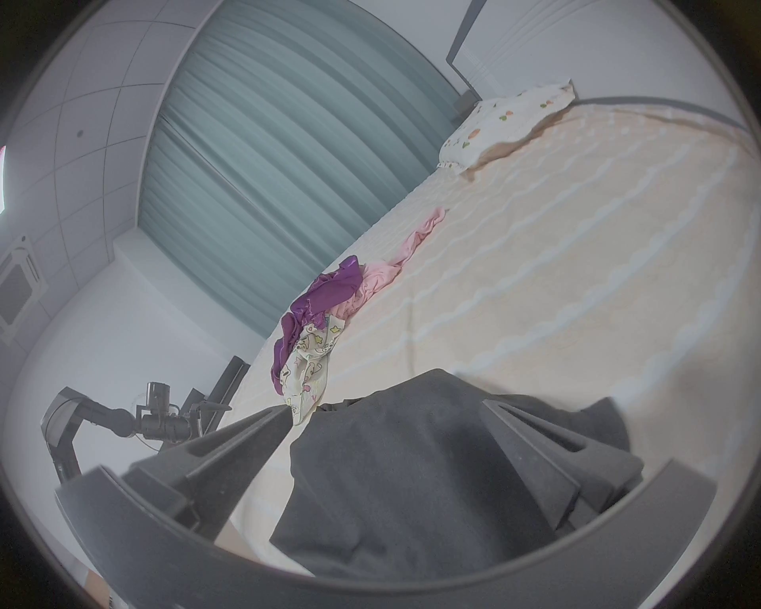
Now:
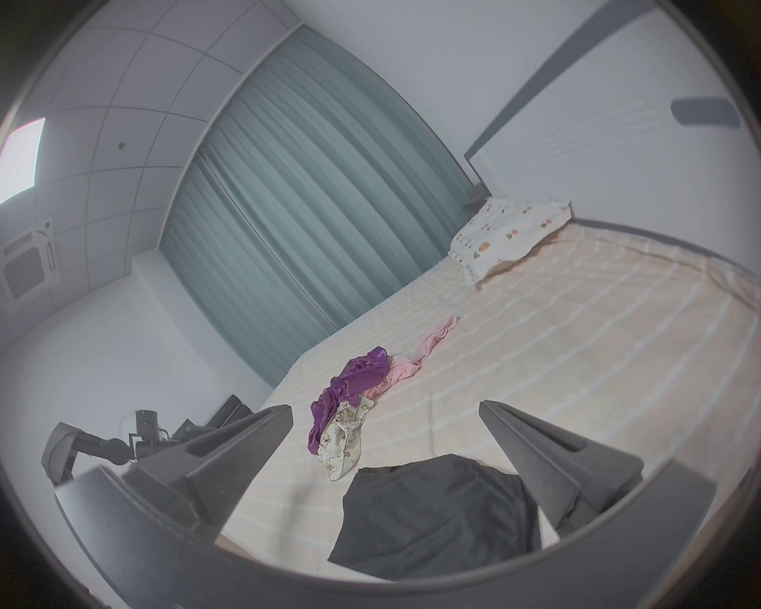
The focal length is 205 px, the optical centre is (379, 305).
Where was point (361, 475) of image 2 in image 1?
[318, 414]
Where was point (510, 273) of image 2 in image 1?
[509, 157]
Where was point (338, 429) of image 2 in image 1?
[299, 359]
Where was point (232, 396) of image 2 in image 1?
[234, 358]
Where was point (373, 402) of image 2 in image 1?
[345, 322]
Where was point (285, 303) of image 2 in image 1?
[270, 251]
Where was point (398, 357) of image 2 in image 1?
[372, 262]
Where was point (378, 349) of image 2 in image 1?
[349, 258]
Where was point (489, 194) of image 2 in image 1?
[479, 99]
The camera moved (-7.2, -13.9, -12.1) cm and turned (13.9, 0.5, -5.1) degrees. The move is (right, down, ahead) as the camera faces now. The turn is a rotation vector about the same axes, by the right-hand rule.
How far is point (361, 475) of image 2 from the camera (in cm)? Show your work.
In image 1: (318, 414)
Lens distortion: too large to triangulate
Depth ≈ 34.9 cm
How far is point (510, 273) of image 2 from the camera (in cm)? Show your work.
In image 1: (509, 157)
Lens distortion: too large to triangulate
Depth ≈ 59.9 cm
